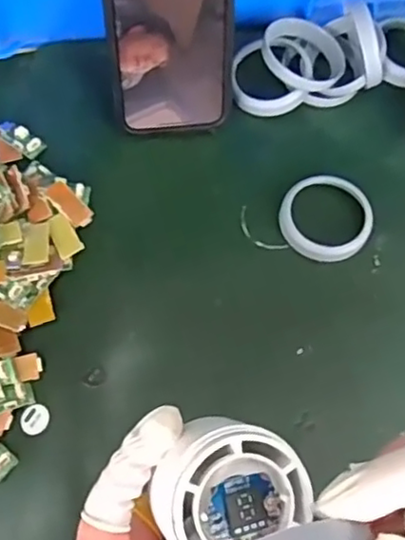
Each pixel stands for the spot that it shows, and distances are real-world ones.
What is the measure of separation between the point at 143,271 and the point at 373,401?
15.9cm

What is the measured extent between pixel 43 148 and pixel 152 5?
120 millimetres

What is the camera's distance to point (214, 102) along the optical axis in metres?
0.42

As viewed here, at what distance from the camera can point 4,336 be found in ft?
1.19

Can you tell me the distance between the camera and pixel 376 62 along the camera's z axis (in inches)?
16.40

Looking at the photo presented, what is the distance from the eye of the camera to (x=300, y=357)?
374 millimetres

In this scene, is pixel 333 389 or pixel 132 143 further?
pixel 132 143

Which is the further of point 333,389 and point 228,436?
point 333,389

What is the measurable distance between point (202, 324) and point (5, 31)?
0.818 ft

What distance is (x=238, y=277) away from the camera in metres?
0.39

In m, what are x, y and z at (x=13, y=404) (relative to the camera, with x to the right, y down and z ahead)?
(-0.107, 0.077, 0.349)

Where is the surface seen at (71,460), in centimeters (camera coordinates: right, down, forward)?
(-7.3, 10.6, 34.1)

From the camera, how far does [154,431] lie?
25.3cm

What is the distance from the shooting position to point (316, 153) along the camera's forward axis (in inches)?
17.44

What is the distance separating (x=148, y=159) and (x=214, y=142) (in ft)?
0.16

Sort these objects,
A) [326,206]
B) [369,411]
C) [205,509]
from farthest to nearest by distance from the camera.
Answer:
[326,206], [369,411], [205,509]

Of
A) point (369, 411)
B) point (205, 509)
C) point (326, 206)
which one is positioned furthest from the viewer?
point (326, 206)

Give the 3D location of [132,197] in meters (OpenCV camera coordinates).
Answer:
(-0.045, -0.046, 0.403)

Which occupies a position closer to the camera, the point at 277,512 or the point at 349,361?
the point at 277,512

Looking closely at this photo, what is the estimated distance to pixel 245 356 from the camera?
1.231 feet

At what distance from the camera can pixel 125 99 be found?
0.41m

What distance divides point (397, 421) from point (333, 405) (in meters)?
0.04

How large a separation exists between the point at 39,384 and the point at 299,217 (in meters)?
0.19
